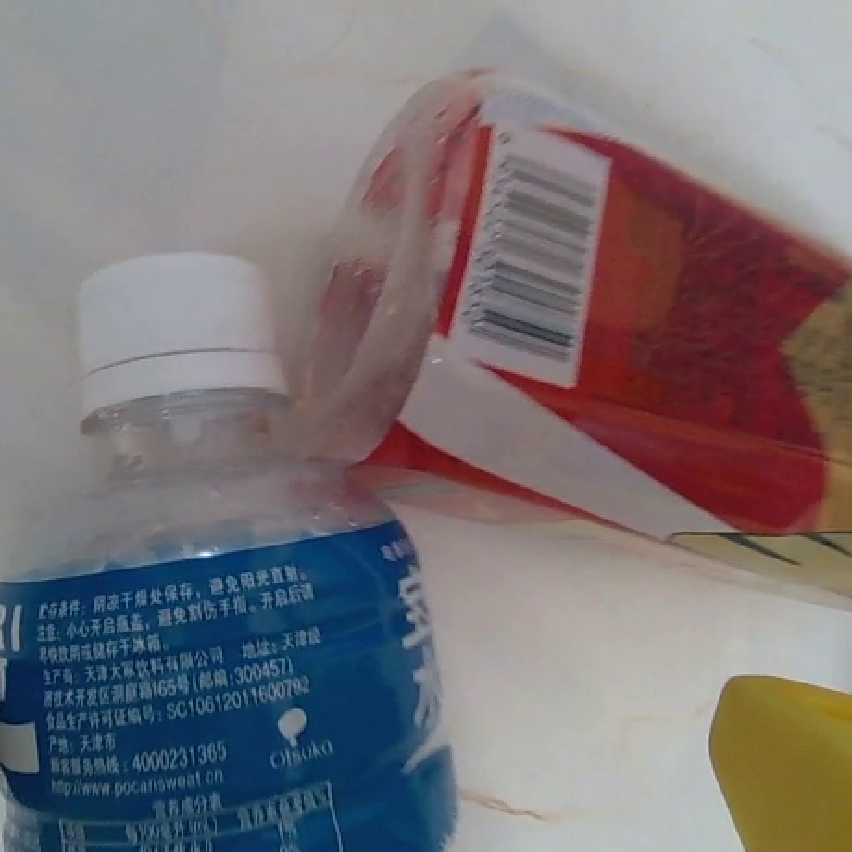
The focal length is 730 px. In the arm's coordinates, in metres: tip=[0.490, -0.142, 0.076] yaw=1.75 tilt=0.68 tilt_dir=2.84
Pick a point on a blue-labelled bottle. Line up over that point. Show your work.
Blue-labelled bottle: at (226, 743)
Going straight down, the gripper lands at: (346, 714)
Offset right in the picture ≈ -0.017 m
Offset up in the picture ≈ 0.000 m
Picture right, in the arm's axes = (cos(yaw), sin(yaw)) = (cos(1.75), sin(1.75)) = (-0.178, 0.984)
Picture up, in the arm's axes = (-sin(yaw), cos(yaw)) = (-0.984, -0.178)
Move = offset right × picture right + offset up × picture up = -0.017 × (-0.178, 0.984) + 0.000 × (-0.984, -0.178) = (0.003, -0.017) m
New position = tip + move = (0.490, -0.142) + (0.003, -0.017) = (0.493, -0.159) m
Length of the move = √(0.003² + (-0.017)²) = 0.017 m
Lined up to begin with (within 0.02 m)? 0.017 < 0.02, so yes
